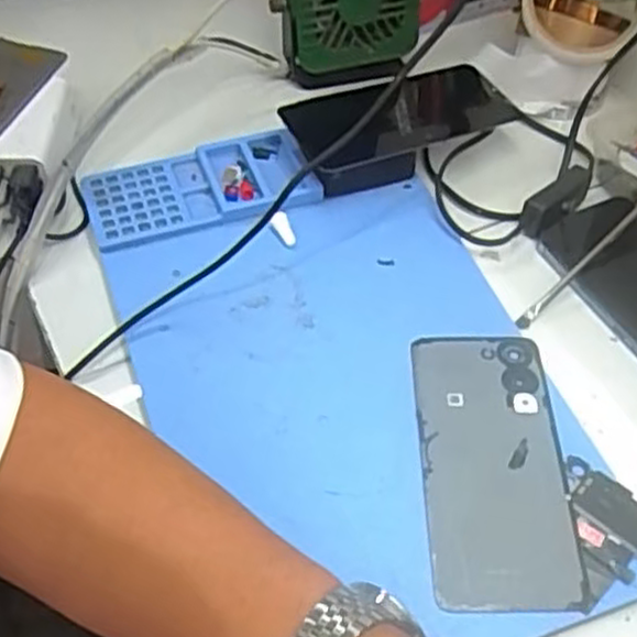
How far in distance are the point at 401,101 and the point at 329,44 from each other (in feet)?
0.41

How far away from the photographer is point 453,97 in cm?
75.4

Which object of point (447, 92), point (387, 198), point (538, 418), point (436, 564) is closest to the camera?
point (436, 564)

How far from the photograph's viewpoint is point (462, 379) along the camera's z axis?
1.448ft

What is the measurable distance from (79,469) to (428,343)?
0.21 metres

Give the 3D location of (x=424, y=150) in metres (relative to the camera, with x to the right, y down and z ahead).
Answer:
(0.069, -0.108, 0.530)

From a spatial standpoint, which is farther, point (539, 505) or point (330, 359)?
point (330, 359)

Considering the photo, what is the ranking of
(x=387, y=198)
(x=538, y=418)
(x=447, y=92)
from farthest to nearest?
(x=447, y=92), (x=387, y=198), (x=538, y=418)

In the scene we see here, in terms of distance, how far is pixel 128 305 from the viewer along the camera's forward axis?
18.79 inches

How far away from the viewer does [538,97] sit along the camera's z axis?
1.918ft

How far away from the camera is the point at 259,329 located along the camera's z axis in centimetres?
46.5

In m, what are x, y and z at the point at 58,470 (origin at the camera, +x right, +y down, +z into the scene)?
(-0.109, 0.065, 0.336)

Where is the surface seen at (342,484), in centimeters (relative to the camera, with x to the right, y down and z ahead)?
(1.2, 8.5, 40.1)

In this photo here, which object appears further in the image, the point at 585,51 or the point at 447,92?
the point at 447,92

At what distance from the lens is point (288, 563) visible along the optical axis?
1.013ft

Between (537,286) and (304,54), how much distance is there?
0.815 feet

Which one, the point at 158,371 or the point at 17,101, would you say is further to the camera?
the point at 17,101

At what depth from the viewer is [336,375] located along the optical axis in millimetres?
441

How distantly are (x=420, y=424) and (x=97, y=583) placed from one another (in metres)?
0.18

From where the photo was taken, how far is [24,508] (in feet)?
1.10

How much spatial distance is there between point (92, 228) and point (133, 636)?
27.6cm

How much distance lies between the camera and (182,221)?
51.3 centimetres

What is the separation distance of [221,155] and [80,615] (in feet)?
1.05
